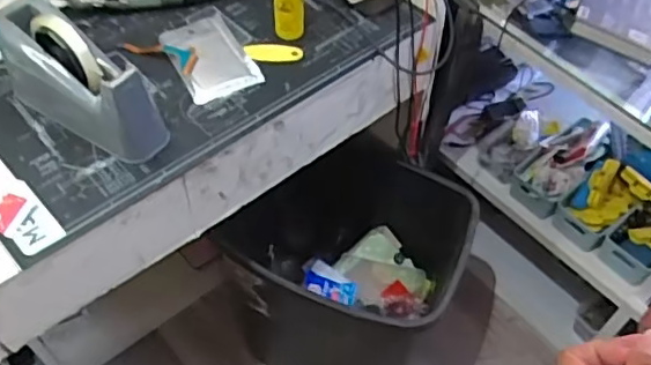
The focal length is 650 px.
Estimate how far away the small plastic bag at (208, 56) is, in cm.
80.7
